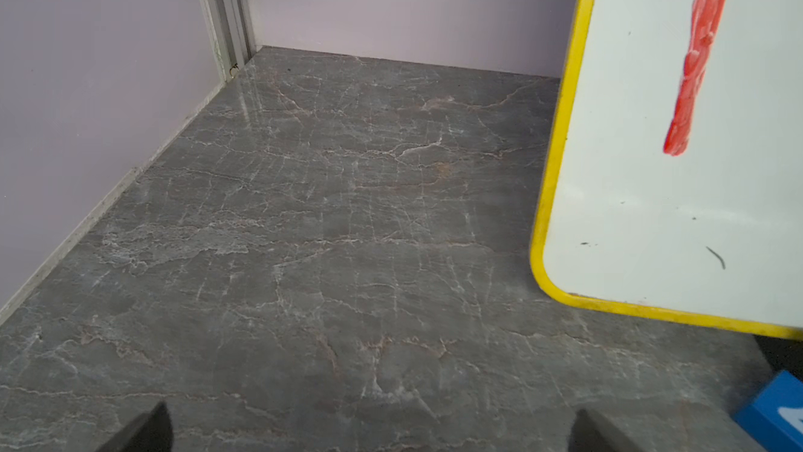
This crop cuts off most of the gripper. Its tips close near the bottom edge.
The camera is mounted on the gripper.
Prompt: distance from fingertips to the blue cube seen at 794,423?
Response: 0.184 meters, roughly.

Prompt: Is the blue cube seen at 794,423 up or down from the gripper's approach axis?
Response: Go down.

